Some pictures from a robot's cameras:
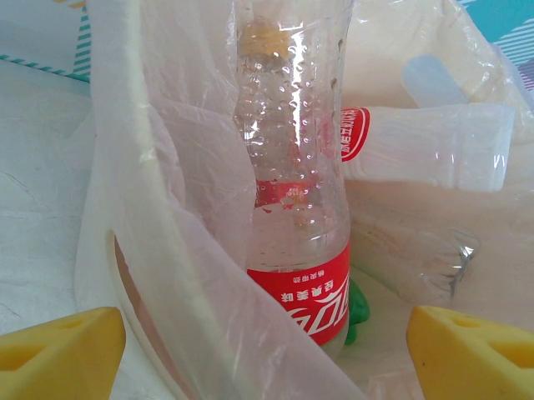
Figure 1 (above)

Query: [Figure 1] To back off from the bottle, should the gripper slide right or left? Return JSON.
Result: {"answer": "left"}
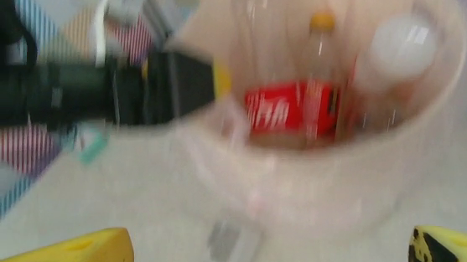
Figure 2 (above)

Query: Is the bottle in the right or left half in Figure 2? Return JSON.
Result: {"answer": "right"}
